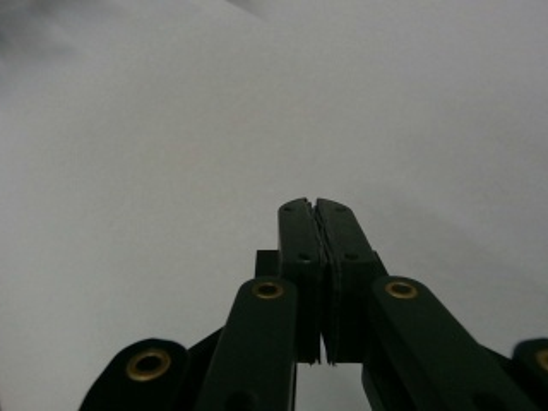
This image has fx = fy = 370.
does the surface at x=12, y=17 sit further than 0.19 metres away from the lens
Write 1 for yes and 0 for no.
1
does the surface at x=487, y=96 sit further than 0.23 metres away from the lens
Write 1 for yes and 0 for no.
0
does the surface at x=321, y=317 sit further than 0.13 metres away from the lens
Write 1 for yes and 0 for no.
0
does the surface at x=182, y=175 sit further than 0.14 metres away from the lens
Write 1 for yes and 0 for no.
1
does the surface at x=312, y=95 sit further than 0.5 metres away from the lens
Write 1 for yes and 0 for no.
0
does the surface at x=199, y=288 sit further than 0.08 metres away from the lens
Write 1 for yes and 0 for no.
1
